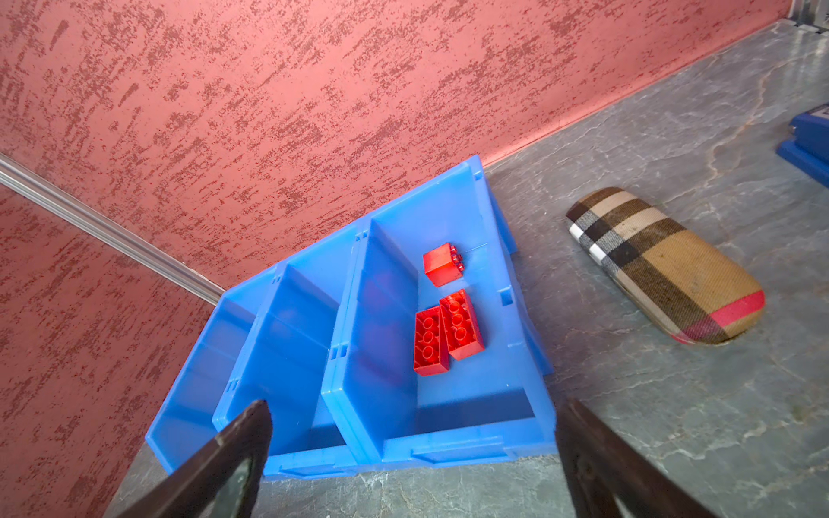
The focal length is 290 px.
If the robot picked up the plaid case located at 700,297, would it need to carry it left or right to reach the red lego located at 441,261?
Left
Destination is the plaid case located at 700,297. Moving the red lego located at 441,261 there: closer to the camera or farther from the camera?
Closer
